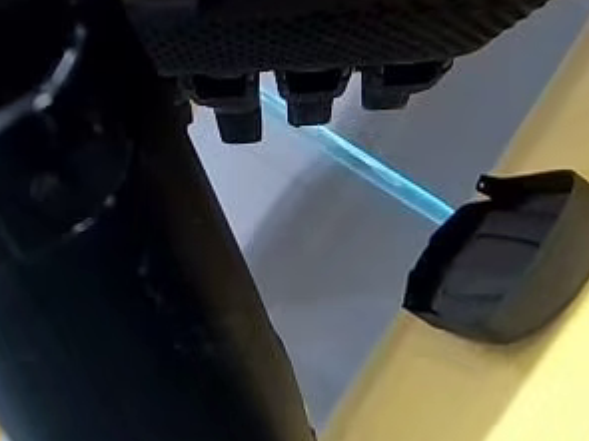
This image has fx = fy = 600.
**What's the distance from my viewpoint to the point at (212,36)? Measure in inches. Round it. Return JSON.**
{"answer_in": 3}

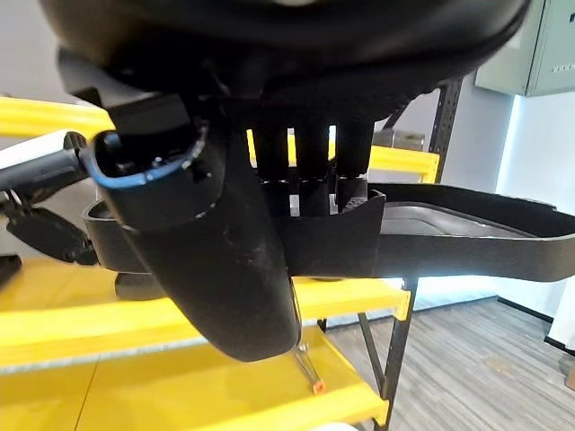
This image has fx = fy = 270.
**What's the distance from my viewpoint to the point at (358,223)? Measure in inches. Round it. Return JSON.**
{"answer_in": 4}

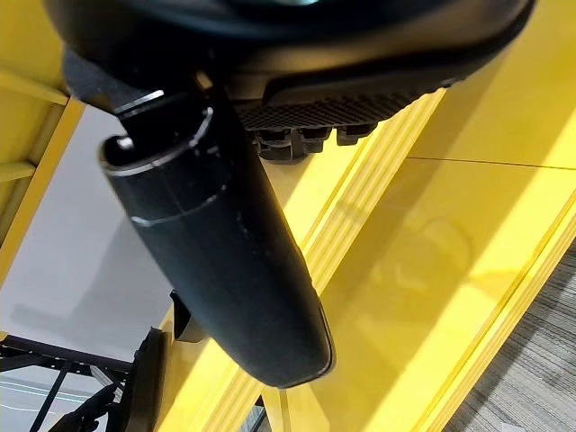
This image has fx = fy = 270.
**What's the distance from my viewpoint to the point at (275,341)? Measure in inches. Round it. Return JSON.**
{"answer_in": 3}

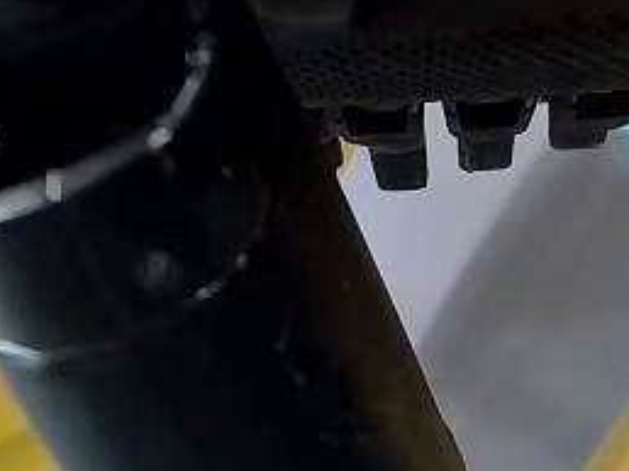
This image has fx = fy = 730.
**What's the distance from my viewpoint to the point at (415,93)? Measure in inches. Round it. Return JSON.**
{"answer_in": 3}

